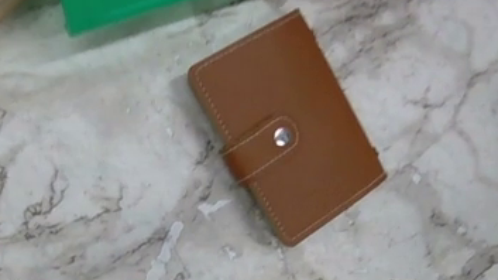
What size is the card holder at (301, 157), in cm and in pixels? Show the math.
Real size ≈ 10.2 cm
Edge pixels: (239, 41), (333, 217)
Apparent size = √((333 - 239)² + (217 - 41)²) = 200 px
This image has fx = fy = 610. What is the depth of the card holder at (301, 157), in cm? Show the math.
Distance = focal length · real size / apparent size = 610 · 10.2 / 200 = 31.1 cm
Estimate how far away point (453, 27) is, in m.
0.38
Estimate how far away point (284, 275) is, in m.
0.34
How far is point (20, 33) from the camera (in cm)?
28.6
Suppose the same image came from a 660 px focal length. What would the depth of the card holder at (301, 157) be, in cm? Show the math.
Distance = focal length · real size / apparent size = 660 · 10.2 / 200 = 33.7 cm
